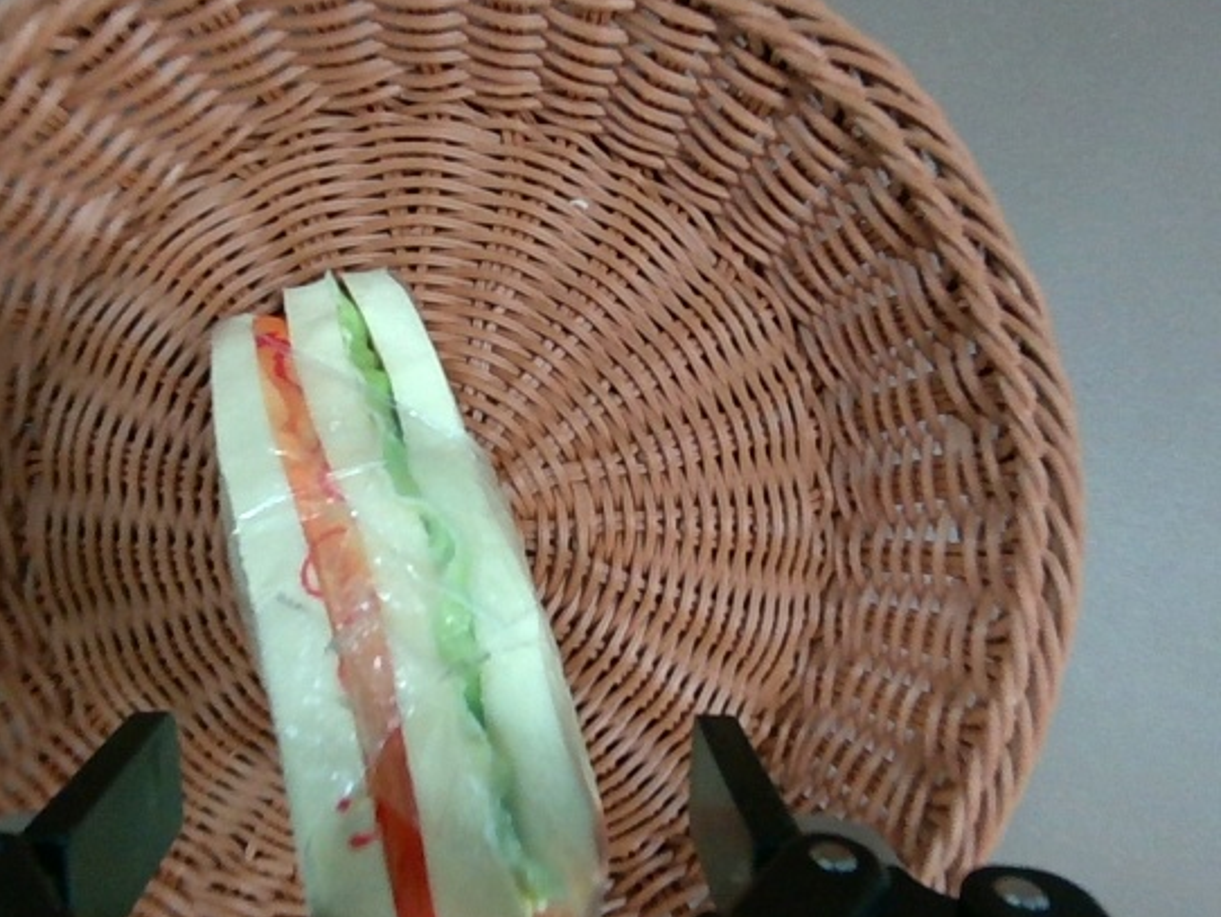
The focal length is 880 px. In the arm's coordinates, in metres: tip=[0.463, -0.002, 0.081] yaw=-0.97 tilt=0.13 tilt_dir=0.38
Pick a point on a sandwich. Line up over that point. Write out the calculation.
Sandwich: pixel (388, 640)
Spot straight below the gripper: (441, 730)
Offset right in the image ~ -0.007 m
Offset up in the image ~ 0.021 m
Image right, in the arm's axes = (cos(yaw), sin(yaw)) = (cos(-0.97), sin(-0.97)) = (0.565, -0.825)
Image up, in the arm's axes = (-sin(yaw), cos(yaw)) = (0.825, 0.565)
Move = offset right * image right + offset up * image up = -0.007 * (0.565, -0.825) + 0.021 * (0.825, 0.565) = (0.013, 0.018) m
Target = tip + move = (0.463, -0.002) + (0.013, 0.018) = (0.476, 0.016) m
Distance to move = sqrt(0.013**2 + 0.018**2) = 0.022 m
Already lined up (within 0.02 m)? 0.022 >= 0.02, so no
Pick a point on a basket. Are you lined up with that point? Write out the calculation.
Basket: pixel (791, 417)
Spot straight below the gripper: (441, 730)
Offset right in the image ~ 0.091 m
Offset up in the image ~ 0.057 m
Image right, in the arm's axes = (cos(yaw), sin(yaw)) = (cos(-0.97), sin(-0.97)) = (0.565, -0.825)
Image up, in the arm's axes = (-sin(yaw), cos(yaw)) = (0.825, 0.565)
Move = offset right * image right + offset up * image up = 0.091 * (0.565, -0.825) + 0.057 * (0.825, 0.565) = (0.098, -0.043) m
Target = tip + move = (0.463, -0.002) + (0.098, -0.043) = (0.561, -0.045) m
Distance to move = sqrt(0.098**2 + (-0.043)**2) = 0.107 m
Lined up (within 0.02 m)? 0.107 >= 0.02, so no
